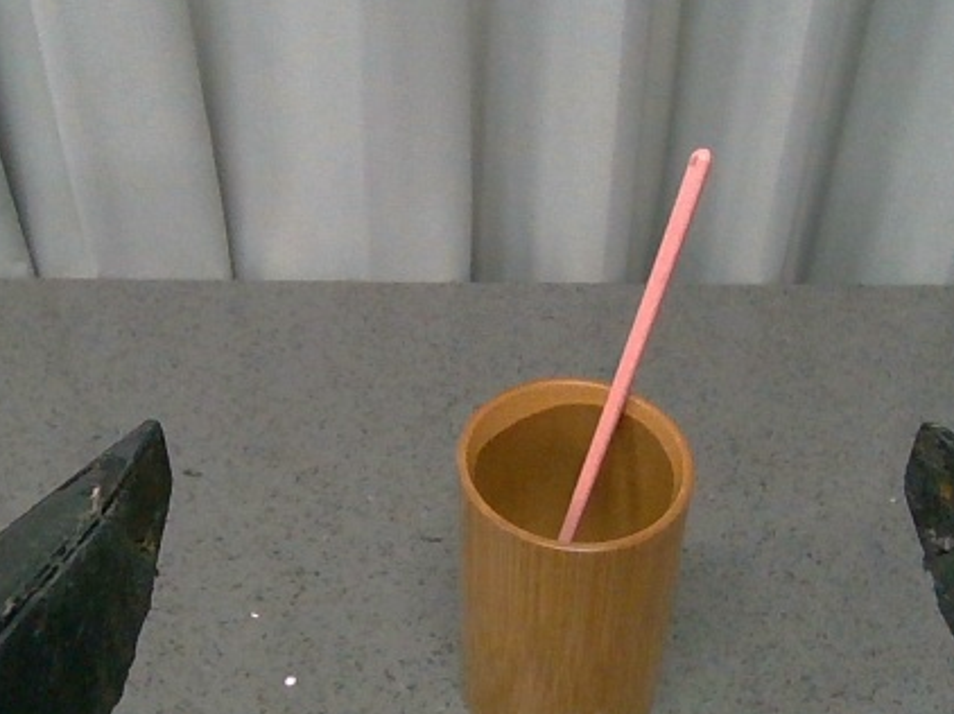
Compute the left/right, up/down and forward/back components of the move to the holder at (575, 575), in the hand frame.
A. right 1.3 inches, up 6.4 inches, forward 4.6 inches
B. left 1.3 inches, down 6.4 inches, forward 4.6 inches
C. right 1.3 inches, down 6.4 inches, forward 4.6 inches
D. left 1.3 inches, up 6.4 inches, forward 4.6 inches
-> C
